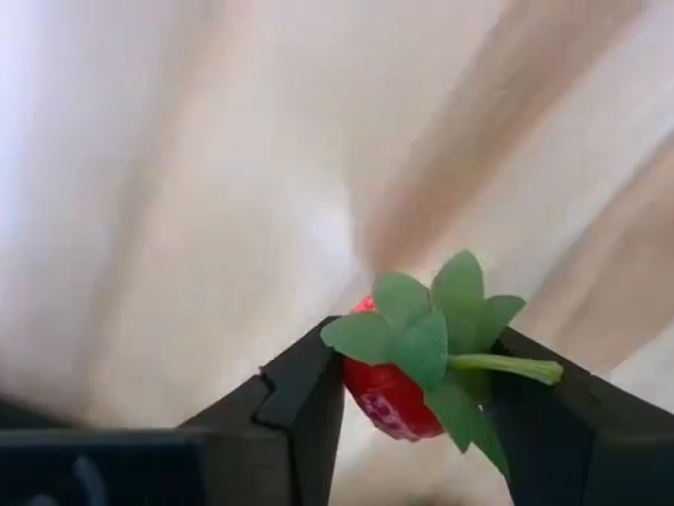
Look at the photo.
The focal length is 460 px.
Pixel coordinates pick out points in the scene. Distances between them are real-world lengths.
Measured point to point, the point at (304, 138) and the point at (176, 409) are 12cm apart.
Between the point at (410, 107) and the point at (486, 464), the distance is 13cm.
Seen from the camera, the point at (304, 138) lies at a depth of 11cm.
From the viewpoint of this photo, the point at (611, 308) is 12cm away.
